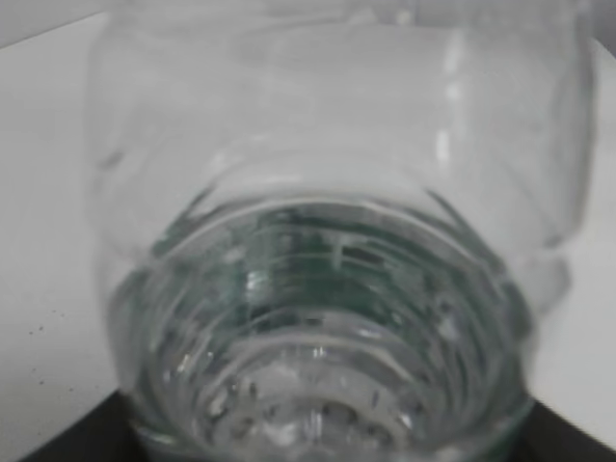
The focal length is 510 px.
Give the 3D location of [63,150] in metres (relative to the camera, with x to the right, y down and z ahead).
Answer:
(-0.152, -0.051, 0.318)

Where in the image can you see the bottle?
(325, 256)

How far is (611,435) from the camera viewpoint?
0.165 m

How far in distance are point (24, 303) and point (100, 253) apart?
0.039m

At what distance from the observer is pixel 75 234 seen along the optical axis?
0.245 m

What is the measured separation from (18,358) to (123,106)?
0.777 ft

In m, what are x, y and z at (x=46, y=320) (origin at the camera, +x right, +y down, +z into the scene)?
(-0.101, 0.034, 0.198)

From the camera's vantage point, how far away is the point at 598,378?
0.184 meters

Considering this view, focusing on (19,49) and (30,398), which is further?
(19,49)

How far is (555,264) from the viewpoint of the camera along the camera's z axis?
0.237 meters

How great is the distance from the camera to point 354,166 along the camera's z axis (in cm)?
30.8

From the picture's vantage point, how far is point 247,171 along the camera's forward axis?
303mm

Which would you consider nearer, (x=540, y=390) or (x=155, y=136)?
(x=540, y=390)

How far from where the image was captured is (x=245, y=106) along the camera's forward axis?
0.377m

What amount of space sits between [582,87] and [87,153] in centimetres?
38.7

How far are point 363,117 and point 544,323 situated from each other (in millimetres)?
207

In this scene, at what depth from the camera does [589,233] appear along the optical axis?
0.258 metres

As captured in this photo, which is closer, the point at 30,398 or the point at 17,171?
the point at 30,398
